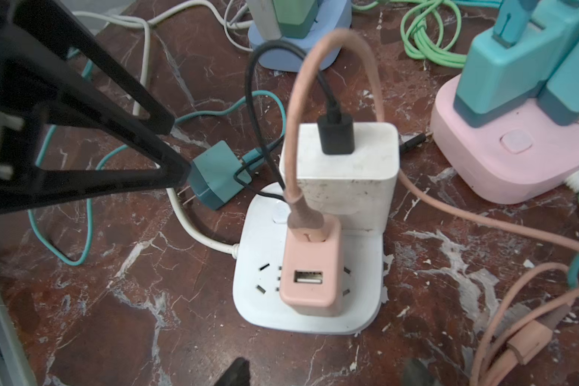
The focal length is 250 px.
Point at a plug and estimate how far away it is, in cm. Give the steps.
Location: (311, 274)
Edge pixels: (282, 263), (343, 265)
Span in pixels = sqrt((343 - 282)**2 + (265 - 263)**2) = 61 px
True span ~ 2.7 cm
Depth = focal length * true span / span in pixels = 250 * 2.7 / 61 = 11.1 cm
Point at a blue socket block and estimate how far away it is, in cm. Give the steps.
Location: (214, 166)
Edge pixels: (194, 192), (238, 160)
Span in pixels = sqrt((238 - 194)**2 + (192 - 160)**2) = 54 px
True span ~ 4.5 cm
Depth = focal length * true span / span in pixels = 250 * 4.5 / 54 = 20.8 cm
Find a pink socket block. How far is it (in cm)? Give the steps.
Location: (515, 157)
Edge pixels: (524, 200), (536, 104)
Span in pixels = sqrt((536 - 524)**2 + (200 - 104)**2) = 97 px
True span ~ 6.1 cm
Depth = focal length * true span / span in pixels = 250 * 6.1 / 97 = 15.7 cm
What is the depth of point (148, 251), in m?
0.231
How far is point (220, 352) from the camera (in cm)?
18.4
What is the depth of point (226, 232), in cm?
22.1
